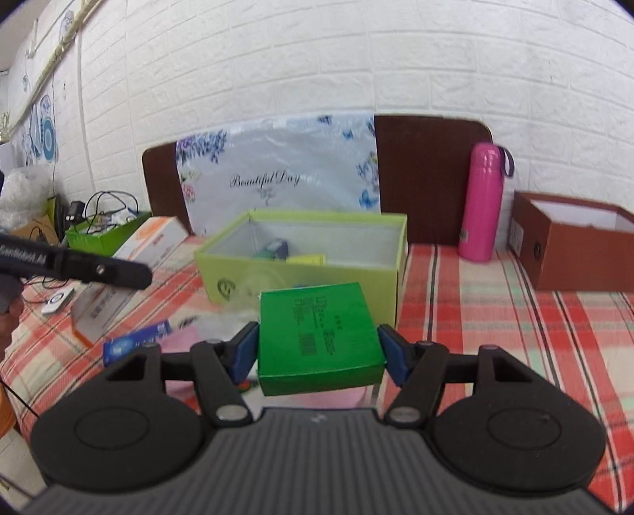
Input: Which one is less deep in the scene, the open lime-green cardboard box at (301, 277) or the small green carton at (317, 337)?
Output: small green carton
Input: How far into the scene is point (549, 332), counting from the camera? (in inches) Just the number.
Output: 11
Input: From the camera's point of view, is the red-plaid cloth table at (495, 317) or point (305, 23) farther away?
Output: point (305, 23)
Input: what depth is point (528, 202) at
(in inches) Just the number.
Output: 15
Input: Which one is less deep in the scene, point (271, 71) or point (241, 287)?
Output: point (241, 287)
Input: Hey, which is nearer the camera, point (415, 389) or point (446, 18)?
Output: point (415, 389)
